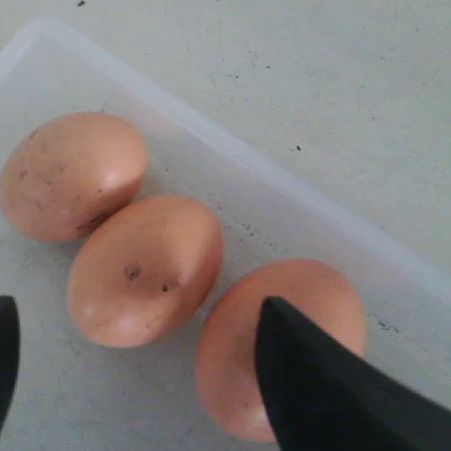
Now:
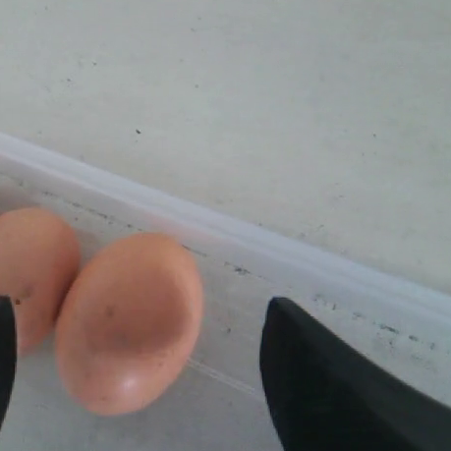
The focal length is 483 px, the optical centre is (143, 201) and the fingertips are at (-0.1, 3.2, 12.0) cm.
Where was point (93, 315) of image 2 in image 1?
[246, 330]
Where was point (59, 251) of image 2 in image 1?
[213, 248]
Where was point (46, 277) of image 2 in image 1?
[196, 271]
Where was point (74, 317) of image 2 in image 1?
[226, 327]
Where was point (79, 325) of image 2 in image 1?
[231, 337]
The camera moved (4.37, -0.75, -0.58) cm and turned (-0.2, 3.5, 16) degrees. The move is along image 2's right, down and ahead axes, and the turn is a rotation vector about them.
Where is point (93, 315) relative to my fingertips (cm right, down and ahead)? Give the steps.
Same point in image 1: (246, 330)
Lens distortion: small
Without the rotation = (246, 330) rotated by (0.2, -3.5, -16) degrees = (247, 298)
Parallax in x = 247 - 93 = 154 px
Pixels from centre = 247 - 143 = 104 px
Depth = (focal length * move right - pixels from centre * move ahead) / parallax = (483 * 4.37 - 104 * (-0.58)) / 154 = (2110.71 - (-60.32)) / 154 = 2171.03 / 154 = 14.1 cm
Right of the camera = (x - centre x) * depth / focal length = (93 - 143) * 14.1 / 483 = -1.5 cm
Down from the camera = (y - centre y) * depth / focal length = (315 - 201) * 14.1 / 483 = 3.3 cm
Offset = (right, down, depth) - fingertips = (-1.5, 3.3, 14.1) - (-0.1, 3.2, 12.0) = (-1.4, 0.1, 2.1) cm
Between the fingers? no
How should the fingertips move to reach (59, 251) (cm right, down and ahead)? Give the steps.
Same point in image 1: (213, 248)
Lens distortion: small
Without the rotation = (213, 248) rotated by (0.2, -3.5, -16) degrees = (193, 229)
Parallax in x = 193 - 59 = 134 px
Pixels from centre = 193 - 143 = 50 px
Depth = (focal length * move right - pixels from centre * move ahead) / parallax = (483 * 4.37 - 50 * (-0.58)) / 134 = (2110.71 - (-29)) / 134 = 2139.71 / 134 = 16.0 cm
Right of the camera = (x - centre x) * depth / focal length = (59 - 143) * 16.0 / 483 = -2.8 cm
Down from the camera = (y - centre y) * depth / focal length = (251 - 201) * 16.0 / 483 = 1.7 cm
Offset = (right, down, depth) - fingertips = (-2.8, 1.7, 16.0) - (-0.1, 3.2, 12.0) = (-2.7, -1.5, 4.0) cm
Between the fingers? no
